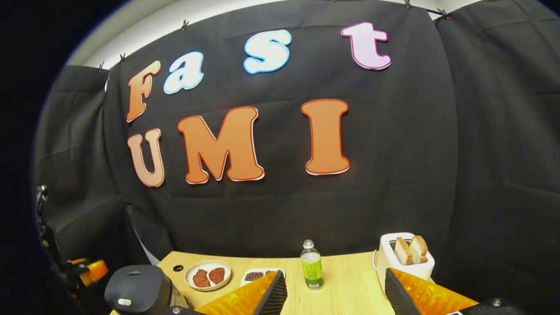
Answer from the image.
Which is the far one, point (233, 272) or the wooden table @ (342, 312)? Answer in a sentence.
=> Point (233, 272) is the more distant one.
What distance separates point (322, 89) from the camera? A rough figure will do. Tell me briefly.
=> Roughly 737 millimetres.
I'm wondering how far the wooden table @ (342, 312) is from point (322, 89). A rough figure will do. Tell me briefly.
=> roughly 854 millimetres
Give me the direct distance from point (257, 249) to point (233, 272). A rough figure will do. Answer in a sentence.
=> They're about 192 millimetres apart.
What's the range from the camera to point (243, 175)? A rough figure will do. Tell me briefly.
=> Approximately 825 millimetres.
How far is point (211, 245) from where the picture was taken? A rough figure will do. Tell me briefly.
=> Close to 897 millimetres.
